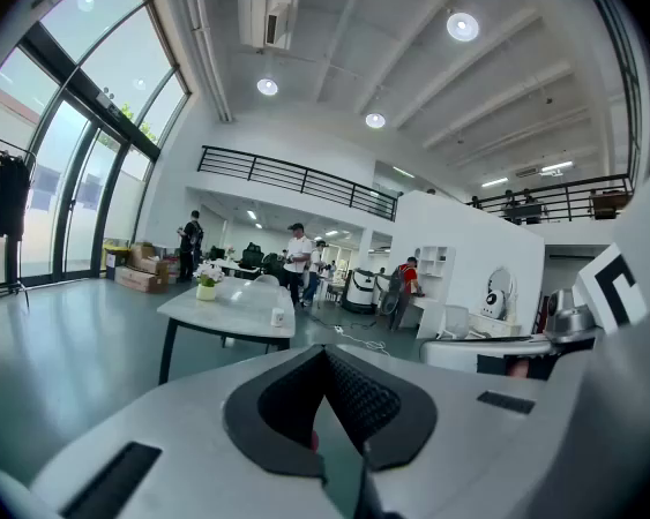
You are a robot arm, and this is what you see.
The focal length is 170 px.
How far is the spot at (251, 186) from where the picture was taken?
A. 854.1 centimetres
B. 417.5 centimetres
B
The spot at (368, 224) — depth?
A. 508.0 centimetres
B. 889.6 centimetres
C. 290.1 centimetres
A
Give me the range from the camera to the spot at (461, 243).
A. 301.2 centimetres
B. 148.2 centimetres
A
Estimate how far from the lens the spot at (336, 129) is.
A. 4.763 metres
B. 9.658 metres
A
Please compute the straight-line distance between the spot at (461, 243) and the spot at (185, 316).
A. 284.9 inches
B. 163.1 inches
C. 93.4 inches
B
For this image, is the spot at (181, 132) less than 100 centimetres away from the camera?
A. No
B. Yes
A
